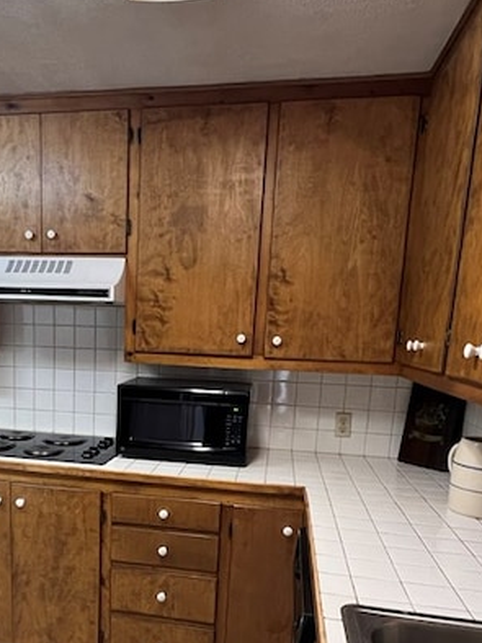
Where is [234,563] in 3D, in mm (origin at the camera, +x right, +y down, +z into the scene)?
(-24, 925, 2052)

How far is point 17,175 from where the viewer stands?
245 cm

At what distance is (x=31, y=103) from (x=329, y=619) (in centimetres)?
224

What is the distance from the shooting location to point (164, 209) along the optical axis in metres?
2.39

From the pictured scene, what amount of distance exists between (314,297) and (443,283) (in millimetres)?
657

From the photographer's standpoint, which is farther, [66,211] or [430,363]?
[66,211]

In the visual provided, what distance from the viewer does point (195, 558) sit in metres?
2.07

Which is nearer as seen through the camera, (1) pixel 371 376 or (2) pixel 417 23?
(2) pixel 417 23

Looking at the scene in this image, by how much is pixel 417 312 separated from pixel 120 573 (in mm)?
1461

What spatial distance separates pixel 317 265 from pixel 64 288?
988mm

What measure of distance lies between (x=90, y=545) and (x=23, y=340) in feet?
3.70

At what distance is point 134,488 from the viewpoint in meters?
2.11

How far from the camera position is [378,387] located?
2.64 m

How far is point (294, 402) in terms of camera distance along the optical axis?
2644mm

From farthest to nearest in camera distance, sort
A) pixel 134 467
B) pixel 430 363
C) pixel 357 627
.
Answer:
pixel 134 467
pixel 430 363
pixel 357 627

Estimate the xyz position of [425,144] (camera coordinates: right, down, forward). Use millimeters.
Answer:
(615, -575, 2275)

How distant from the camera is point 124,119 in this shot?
2425 millimetres

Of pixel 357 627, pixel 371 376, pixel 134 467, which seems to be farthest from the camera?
pixel 371 376

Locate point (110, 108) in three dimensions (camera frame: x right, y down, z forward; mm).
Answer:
(-536, -808, 2429)

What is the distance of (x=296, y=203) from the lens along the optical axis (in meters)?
2.36

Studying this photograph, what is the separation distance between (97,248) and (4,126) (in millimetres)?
641

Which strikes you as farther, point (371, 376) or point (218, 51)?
point (371, 376)

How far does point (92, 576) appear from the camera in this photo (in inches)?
83.1
